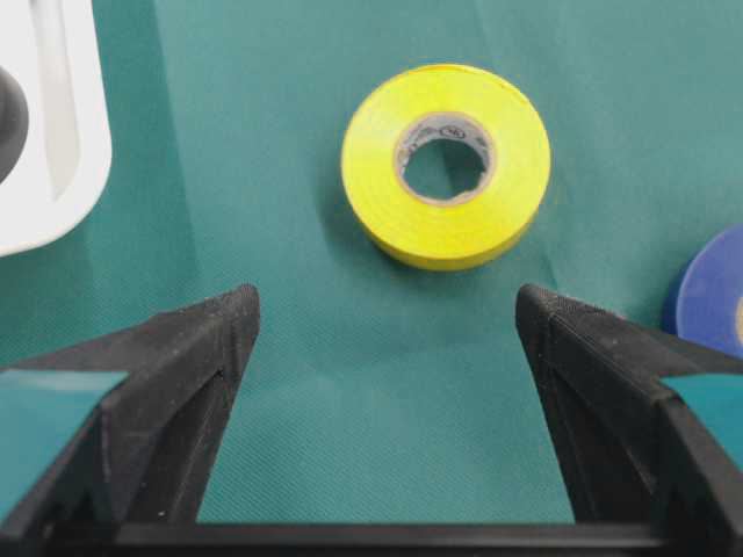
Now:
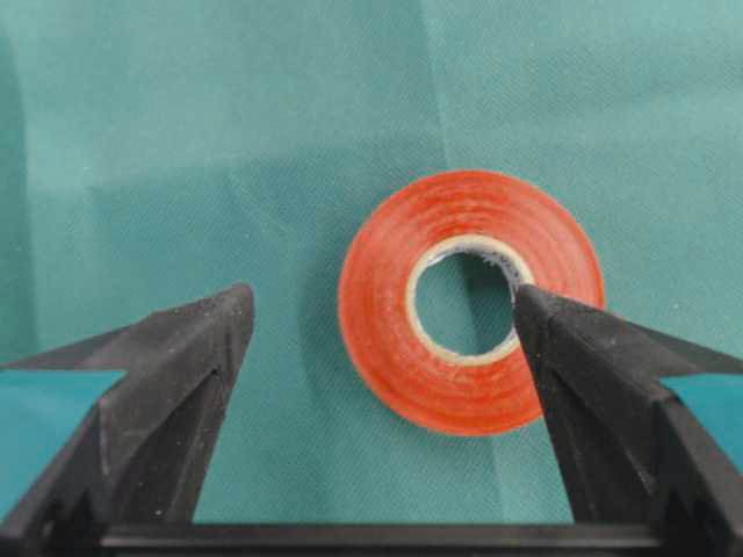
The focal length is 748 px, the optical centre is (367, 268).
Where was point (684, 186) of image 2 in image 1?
out of view
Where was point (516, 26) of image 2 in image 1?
out of view
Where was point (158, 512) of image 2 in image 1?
on the gripper
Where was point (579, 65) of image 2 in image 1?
out of view
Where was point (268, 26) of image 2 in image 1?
out of view
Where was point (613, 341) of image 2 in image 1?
on the gripper
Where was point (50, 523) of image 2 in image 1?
on the gripper
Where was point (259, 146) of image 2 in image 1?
out of view
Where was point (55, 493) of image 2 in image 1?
on the gripper
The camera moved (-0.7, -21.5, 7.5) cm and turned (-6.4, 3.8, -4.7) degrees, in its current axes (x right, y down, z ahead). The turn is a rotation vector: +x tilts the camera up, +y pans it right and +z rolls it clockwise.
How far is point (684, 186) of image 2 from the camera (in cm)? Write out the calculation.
Match in image 1: out of view, so can't triangulate
Depth ≈ 23.2 cm
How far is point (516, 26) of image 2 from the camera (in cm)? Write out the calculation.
Match in image 1: out of view, so can't triangulate
Depth ≈ 23.9 cm
